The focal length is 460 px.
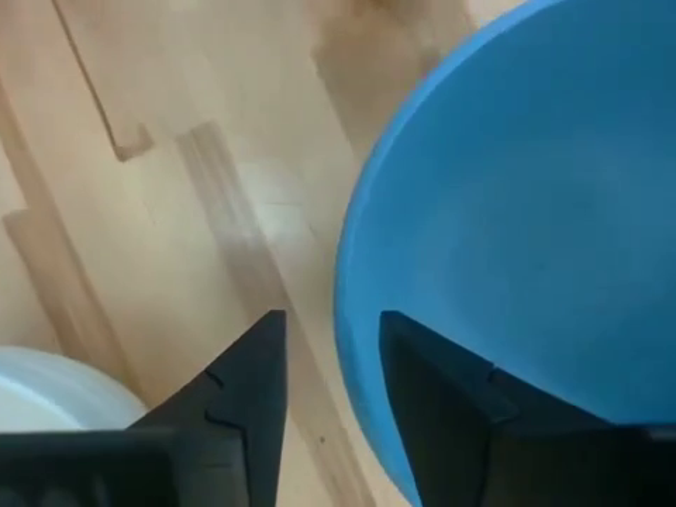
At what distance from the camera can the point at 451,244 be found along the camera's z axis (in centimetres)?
16.6

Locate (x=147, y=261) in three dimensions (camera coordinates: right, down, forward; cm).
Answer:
(-7.7, 0.3, 17.9)

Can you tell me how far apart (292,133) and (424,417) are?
0.124m

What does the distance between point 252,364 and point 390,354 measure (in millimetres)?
36

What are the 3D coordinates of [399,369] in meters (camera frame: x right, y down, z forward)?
(0.012, 0.024, 0.095)

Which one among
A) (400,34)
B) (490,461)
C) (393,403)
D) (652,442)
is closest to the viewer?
(652,442)

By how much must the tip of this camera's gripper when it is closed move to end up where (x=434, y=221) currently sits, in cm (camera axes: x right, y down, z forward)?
(3.0, -2.9, 4.8)

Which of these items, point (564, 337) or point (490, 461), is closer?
point (490, 461)

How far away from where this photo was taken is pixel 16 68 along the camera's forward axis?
0.174 m

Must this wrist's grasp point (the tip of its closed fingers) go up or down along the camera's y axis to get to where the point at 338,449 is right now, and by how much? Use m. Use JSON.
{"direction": "down", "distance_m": 0.060}

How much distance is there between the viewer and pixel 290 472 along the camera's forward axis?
0.185 m

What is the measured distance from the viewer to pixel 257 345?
0.270 feet

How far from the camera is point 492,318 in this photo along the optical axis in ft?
0.569

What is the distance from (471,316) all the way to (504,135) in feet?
0.211

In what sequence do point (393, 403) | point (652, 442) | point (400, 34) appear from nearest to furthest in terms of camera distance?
point (652, 442) → point (393, 403) → point (400, 34)

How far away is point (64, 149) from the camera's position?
0.579ft

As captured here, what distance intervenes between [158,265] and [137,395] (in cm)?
5.5

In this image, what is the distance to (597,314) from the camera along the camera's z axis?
0.574 ft

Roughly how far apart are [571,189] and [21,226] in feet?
0.701

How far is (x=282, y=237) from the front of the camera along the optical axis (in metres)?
0.179

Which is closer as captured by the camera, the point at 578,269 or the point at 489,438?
the point at 489,438

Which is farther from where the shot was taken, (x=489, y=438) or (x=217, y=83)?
(x=217, y=83)

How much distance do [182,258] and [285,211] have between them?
0.045 meters

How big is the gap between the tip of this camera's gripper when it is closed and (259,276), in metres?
0.078

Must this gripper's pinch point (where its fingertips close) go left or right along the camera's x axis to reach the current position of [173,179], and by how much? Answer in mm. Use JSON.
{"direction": "left", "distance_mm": 67}

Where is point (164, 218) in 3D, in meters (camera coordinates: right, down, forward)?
(-0.070, -0.014, 0.178)

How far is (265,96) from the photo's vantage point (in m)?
0.175
